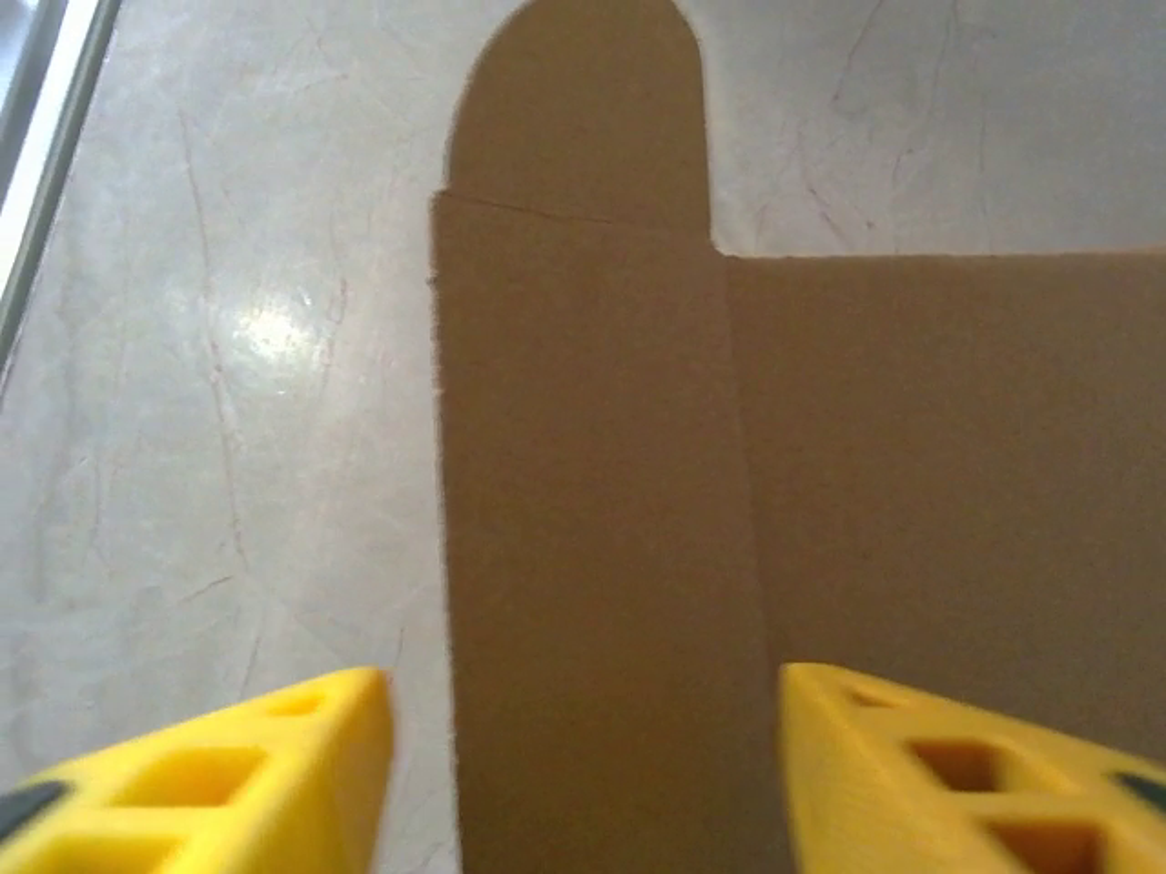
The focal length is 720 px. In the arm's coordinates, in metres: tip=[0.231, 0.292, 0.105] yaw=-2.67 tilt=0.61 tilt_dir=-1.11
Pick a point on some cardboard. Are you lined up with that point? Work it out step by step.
Cardboard: pixel (722, 468)
Going straight down, the gripper lands at: (582, 628)
Offset right in the image: about 0.024 m
Offset up in the image: about 0.034 m
Image right, in the arm's axes = (cos(yaw), sin(yaw)) = (cos(-2.67), sin(-2.67)) = (-0.891, -0.454)
Image up, in the arm's axes = (-sin(yaw), cos(yaw)) = (0.454, -0.891)
Move = offset right * image right + offset up * image up = 0.024 * (-0.891, -0.454) + 0.034 * (0.454, -0.891) = (-0.006, -0.041) m
Target = tip + move = (0.231, 0.292) + (-0.006, -0.041) = (0.225, 0.251) m
Distance to move = sqrt((-0.006)^2 + (-0.041)^2) = 0.041 m
Lined up (within 0.02 m)? 0.041 >= 0.02, so no
